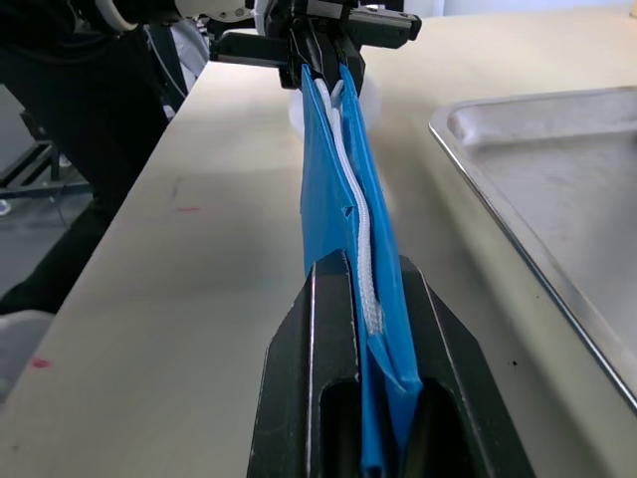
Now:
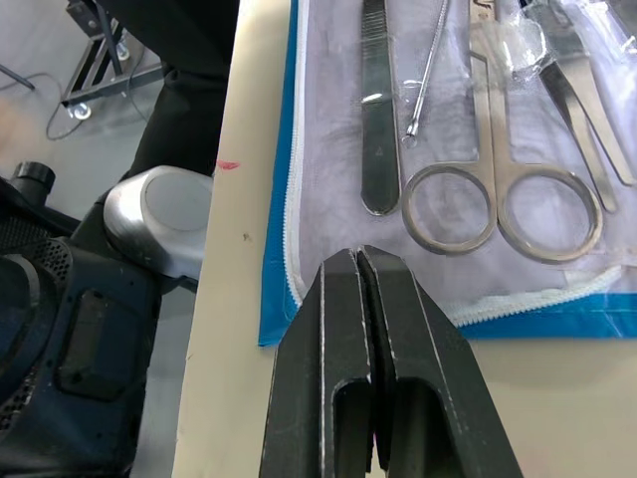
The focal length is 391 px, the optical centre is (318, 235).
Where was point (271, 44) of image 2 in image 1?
[127, 246]
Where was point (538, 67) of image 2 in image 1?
hidden
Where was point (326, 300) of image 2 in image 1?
on the gripper
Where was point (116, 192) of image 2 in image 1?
out of view
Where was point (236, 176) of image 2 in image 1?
[40, 372]
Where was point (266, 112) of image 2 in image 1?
[93, 312]
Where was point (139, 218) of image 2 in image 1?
out of view
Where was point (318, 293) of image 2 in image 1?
on the gripper
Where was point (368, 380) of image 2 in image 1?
on the gripper
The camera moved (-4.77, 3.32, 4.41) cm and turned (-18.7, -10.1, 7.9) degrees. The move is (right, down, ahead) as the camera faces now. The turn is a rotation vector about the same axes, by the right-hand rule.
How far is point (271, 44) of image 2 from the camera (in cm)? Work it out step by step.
In image 1: (127, 246)
Lens distortion: small
Corrected for the turn = (127, 246) rotated by (18.7, 10.1, -7.9) degrees = (196, 140)
Shift in y = 140 - 44 = 96 px
Pixels from centre = 140 - 235 = -95 px
Depth = (focal length * move down - pixels from centre * move ahead) / shift = (391 * 3.32 - (-95) * 4.41) / 96 = (1298.12 - (-418.95)) / 96 = 1717.07 / 96 = 17.9 cm
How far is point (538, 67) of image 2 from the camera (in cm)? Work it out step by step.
In image 1: hidden, so can't triangulate
Depth ~ 11.7 cm
